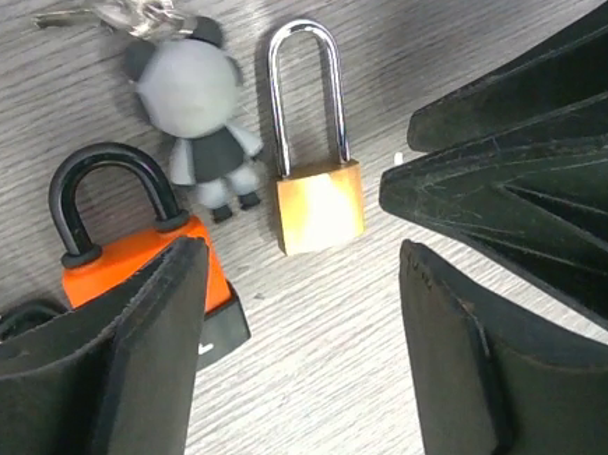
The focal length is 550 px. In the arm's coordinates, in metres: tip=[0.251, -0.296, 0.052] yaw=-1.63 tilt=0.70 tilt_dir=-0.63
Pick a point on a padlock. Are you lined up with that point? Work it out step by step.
Padlock: pixel (320, 196)
Spot straight below the gripper: (258, 207)
Gap right in the picture ≈ 0.017 m
Gap up in the picture ≈ 0.006 m
Picture right, in the arm's axes = (cos(yaw), sin(yaw)) = (cos(-1.63), sin(-1.63)) = (-0.059, -0.998)
Picture up, in the arm's axes = (-sin(yaw), cos(yaw)) = (0.998, -0.059)
Move = gap right * picture right + gap up * picture up = 0.017 * (-0.059, -0.998) + 0.006 * (0.998, -0.059) = (0.005, -0.017) m
Goal = tip + move = (0.251, -0.296) + (0.005, -0.017) = (0.256, -0.313) m
Distance to move = sqrt(0.005^2 + (-0.017)^2) = 0.018 m
Lined up (within 0.02 m)? 0.018 < 0.02, so yes
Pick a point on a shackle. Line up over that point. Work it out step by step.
Shackle: pixel (295, 27)
Spot straight below the gripper: (258, 207)
Gap right in the picture ≈ 0.012 m
Gap up in the picture ≈ 0.058 m
Picture right, in the arm's axes = (cos(yaw), sin(yaw)) = (cos(-1.63), sin(-1.63)) = (-0.059, -0.998)
Picture up, in the arm's axes = (-sin(yaw), cos(yaw)) = (0.998, -0.059)
Move = gap right * picture right + gap up * picture up = 0.012 * (-0.059, -0.998) + 0.058 * (0.998, -0.059) = (0.057, -0.015) m
Goal = tip + move = (0.251, -0.296) + (0.057, -0.015) = (0.308, -0.311) m
Distance to move = sqrt(0.057^2 + (-0.015)^2) = 0.059 m
Already lined up (within 0.02 m)? 0.059 >= 0.02, so no
